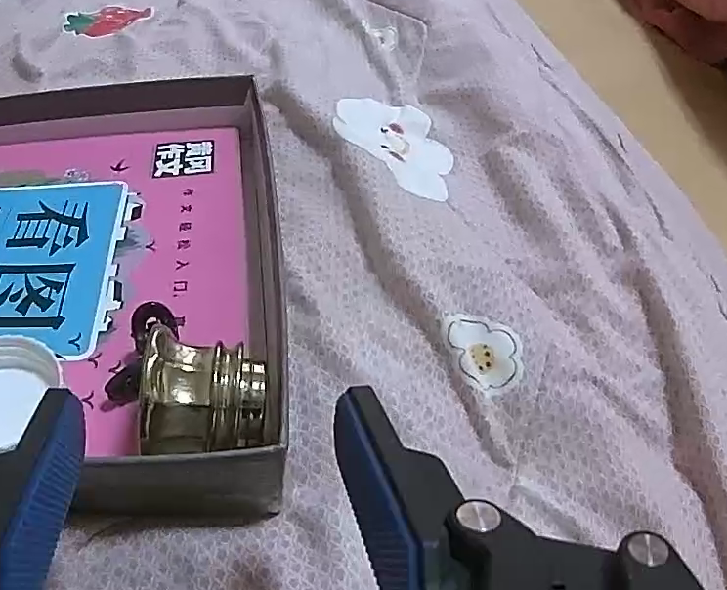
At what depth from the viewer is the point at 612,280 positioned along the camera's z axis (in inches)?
10.42

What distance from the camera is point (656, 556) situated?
7.6 centimetres

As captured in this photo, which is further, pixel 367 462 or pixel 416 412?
pixel 416 412

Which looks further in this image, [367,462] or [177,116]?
[177,116]

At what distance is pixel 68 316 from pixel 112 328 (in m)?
0.020

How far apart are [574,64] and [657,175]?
0.158m

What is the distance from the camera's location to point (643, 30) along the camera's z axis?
0.551m

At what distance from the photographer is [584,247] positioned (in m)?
0.276

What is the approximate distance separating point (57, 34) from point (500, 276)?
0.378 meters

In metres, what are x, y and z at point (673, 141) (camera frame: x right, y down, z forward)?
(0.240, -0.106, 0.399)

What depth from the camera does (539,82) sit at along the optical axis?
0.397 m

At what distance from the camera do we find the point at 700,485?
0.657 ft

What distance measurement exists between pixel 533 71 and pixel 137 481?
37.4 cm

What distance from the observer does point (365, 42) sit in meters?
0.423

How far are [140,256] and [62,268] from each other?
35mm

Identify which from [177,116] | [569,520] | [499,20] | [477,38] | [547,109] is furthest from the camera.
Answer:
[499,20]

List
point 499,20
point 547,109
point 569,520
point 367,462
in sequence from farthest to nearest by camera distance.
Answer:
point 499,20
point 547,109
point 569,520
point 367,462

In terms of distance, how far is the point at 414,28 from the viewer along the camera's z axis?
16.63 inches

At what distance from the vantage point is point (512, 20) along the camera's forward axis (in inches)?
19.69

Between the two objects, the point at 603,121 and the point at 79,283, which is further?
the point at 603,121

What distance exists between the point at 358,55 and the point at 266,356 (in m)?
0.288

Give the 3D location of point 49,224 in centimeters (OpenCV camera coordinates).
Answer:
(-14.6, -3.2, 25.2)

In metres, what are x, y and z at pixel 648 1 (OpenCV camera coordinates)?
(0.347, -0.315, 0.574)
